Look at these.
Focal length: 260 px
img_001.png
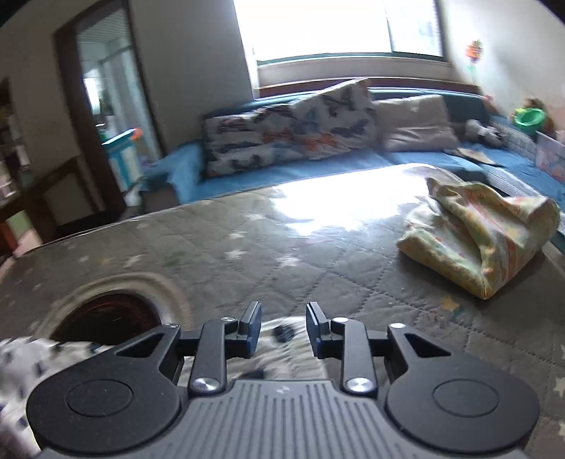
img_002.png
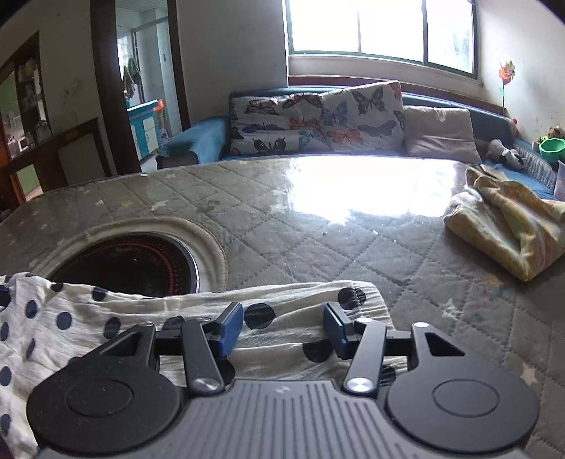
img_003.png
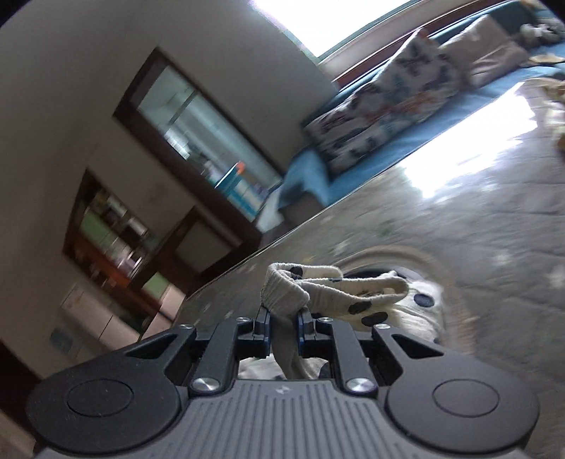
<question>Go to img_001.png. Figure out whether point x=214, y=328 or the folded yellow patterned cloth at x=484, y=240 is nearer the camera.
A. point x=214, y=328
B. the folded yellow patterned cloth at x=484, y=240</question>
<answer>A. point x=214, y=328</answer>
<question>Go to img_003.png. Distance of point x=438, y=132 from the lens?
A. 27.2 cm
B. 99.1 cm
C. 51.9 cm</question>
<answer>B. 99.1 cm</answer>
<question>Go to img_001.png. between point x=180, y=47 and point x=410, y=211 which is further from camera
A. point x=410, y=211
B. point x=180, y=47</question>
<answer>B. point x=180, y=47</answer>
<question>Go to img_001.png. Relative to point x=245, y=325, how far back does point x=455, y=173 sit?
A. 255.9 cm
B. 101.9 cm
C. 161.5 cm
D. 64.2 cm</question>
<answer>B. 101.9 cm</answer>
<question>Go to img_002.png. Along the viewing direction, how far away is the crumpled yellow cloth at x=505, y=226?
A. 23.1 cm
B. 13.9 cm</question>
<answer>A. 23.1 cm</answer>
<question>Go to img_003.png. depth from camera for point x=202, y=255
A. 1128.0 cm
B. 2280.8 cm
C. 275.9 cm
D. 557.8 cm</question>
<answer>C. 275.9 cm</answer>
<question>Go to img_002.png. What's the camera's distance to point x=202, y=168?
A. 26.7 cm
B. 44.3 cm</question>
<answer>B. 44.3 cm</answer>
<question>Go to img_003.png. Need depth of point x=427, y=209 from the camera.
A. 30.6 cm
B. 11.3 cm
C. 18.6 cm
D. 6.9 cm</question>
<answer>A. 30.6 cm</answer>
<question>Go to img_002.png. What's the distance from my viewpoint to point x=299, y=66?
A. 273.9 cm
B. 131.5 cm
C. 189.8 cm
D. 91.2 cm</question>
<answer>C. 189.8 cm</answer>
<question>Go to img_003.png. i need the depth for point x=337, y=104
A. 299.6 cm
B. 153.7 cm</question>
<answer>B. 153.7 cm</answer>
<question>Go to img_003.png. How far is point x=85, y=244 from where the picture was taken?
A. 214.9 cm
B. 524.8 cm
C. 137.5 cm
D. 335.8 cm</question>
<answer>D. 335.8 cm</answer>
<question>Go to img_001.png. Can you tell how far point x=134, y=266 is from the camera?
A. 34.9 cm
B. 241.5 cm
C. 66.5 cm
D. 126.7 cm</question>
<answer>A. 34.9 cm</answer>
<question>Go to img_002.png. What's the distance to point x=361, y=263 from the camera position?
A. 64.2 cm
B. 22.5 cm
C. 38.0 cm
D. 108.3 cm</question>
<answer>B. 22.5 cm</answer>
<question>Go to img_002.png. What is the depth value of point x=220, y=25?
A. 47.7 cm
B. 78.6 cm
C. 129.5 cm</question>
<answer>C. 129.5 cm</answer>
